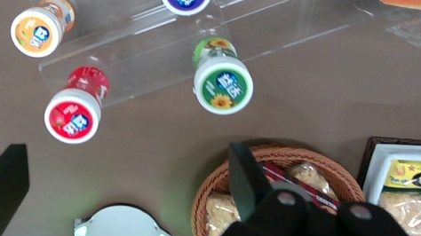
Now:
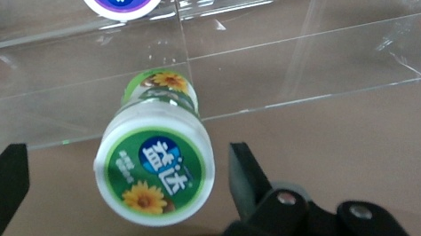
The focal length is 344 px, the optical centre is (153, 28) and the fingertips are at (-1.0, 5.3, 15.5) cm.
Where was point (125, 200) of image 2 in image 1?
[212, 104]
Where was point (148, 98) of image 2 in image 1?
[213, 54]
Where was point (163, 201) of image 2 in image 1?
[230, 101]
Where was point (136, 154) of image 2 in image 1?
[214, 81]
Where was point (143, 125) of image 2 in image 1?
[216, 68]
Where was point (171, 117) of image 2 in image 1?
[228, 62]
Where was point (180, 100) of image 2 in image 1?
[228, 53]
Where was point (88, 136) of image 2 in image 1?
[177, 80]
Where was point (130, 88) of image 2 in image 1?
[197, 50]
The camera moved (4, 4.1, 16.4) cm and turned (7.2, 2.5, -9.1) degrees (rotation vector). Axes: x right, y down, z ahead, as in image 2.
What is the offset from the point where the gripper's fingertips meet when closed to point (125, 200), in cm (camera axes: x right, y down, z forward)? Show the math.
In image 1: (212, 104)
Lens distortion: small
Corrected for the turn = (212, 104) rotated by (-7.2, -2.5, 9.1) degrees = (182, 158)
Shift in x = 182 - 125 = 57 px
Pixels from centre = 182 - 153 = 29 px
Depth = (focal length * move right - pixels from centre * move ahead) / shift = (344 * 4 - 29 * 16.4) / 57 = (1376 - 475.6) / 57 = 900.4 / 57 = 15.8 cm
Right of the camera = (x - centre x) * depth / focal length = (125 - 153) * 15.8 / 344 = -1.3 cm
Down from the camera = (y - centre y) * depth / focal length = (200 - 28) * 15.8 / 344 = 7.9 cm
Offset = (right, down, depth) - fingertips = (-1.3, 7.9, 15.8) - (-1.0, 5.3, 15.5) = (-0.3, 2.6, 0.3) cm
Is that point where the fingertips would close? no
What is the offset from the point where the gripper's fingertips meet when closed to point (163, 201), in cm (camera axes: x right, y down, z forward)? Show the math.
In image 1: (230, 101)
Lens distortion: small
Corrected for the turn = (230, 101) rotated by (-7.2, -2.5, 9.1) degrees = (201, 157)
Shift in y = 157 - 201 = -44 px
Pixels from centre = 157 - 28 = 129 px
Depth = (focal length * move down - pixels from centre * move ahead) / shift = (344 * 4.1 - 129 * 16.4) / (-44) = (1410.4 - 2115.6) / (-44) = -705.2 / (-44) = 16.0 cm
Right of the camera = (x - centre x) * depth / focal length = (163 - 153) * 16.0 / 344 = 0.5 cm
Down from the camera = (y - centre y) * depth / focal length = (201 - 28) * 16.0 / 344 = 8.0 cm
Offset = (right, down, depth) - fingertips = (0.5, 8.0, 16.0) - (-1.0, 5.3, 15.5) = (1.5, 2.7, 0.5) cm
Is that point where the fingertips would close? no
